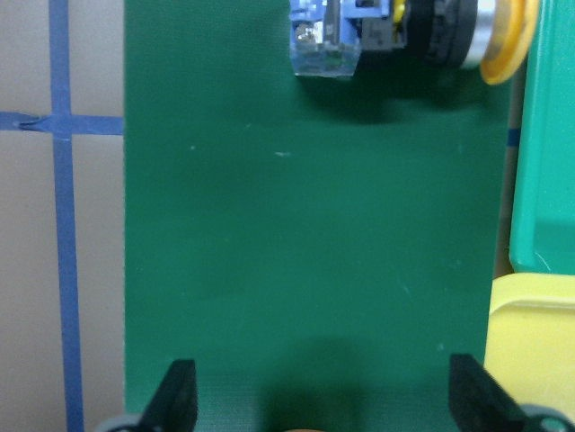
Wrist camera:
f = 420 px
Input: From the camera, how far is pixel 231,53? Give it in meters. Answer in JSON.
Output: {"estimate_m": 0.156}
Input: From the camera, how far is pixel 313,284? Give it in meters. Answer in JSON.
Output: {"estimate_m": 0.168}
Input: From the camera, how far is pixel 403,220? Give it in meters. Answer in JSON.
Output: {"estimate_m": 0.166}
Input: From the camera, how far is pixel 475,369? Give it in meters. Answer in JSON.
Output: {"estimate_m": 0.131}
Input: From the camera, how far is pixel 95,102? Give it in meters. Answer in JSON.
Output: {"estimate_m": 0.225}
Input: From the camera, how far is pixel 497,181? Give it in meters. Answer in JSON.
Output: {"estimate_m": 0.166}
